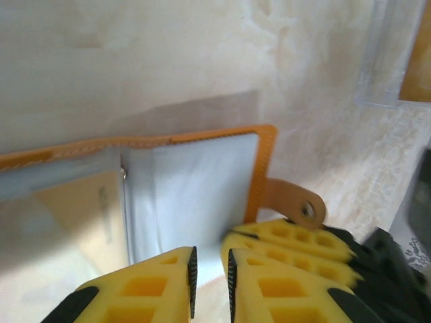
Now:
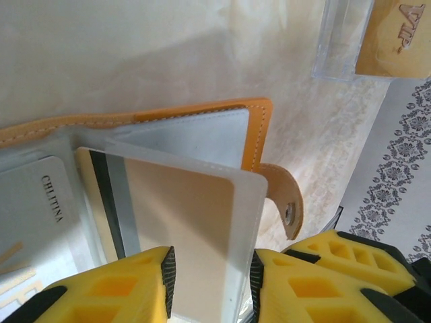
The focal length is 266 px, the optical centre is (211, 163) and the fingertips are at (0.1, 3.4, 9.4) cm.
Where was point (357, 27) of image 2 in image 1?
[400, 56]
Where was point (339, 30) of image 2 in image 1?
[380, 59]
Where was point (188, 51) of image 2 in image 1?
[241, 85]
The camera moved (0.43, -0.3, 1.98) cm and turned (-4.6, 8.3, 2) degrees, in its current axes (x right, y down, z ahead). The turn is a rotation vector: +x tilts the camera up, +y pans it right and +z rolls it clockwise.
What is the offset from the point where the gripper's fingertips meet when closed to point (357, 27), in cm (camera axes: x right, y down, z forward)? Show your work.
Same point in image 1: (400, 56)
Lens distortion: small
With the camera's turn undone = (400, 56) rotated by (4.6, -8.3, -2) degrees = (349, 35)
Parallax in x = 349 - 357 = -8 px, too small to triangulate
Depth ≈ 20.4 cm
Right of the camera ≈ 11.4 cm
Down from the camera ≈ -10.6 cm
From the fingertips = (right, down, depth) - fingertips = (11.4, -10.6, 20.4) - (0.1, 3.4, 9.4) = (11.3, -14.0, 11.0) cm
Between the fingers? no
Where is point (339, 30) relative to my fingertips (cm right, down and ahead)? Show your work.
Same point in image 1: (380, 59)
Lens distortion: small
With the camera's turn undone = (380, 59) rotated by (4.6, -8.3, -2) degrees = (331, 38)
Parallax in x = 331 - 339 = -8 px, too small to triangulate
Depth ≈ 21.0 cm
Right of the camera ≈ 10.3 cm
Down from the camera ≈ -10.7 cm
From the fingertips = (right, down, depth) - fingertips = (10.3, -10.7, 21.0) - (0.1, 3.4, 9.4) = (10.2, -14.1, 11.6) cm
Between the fingers? no
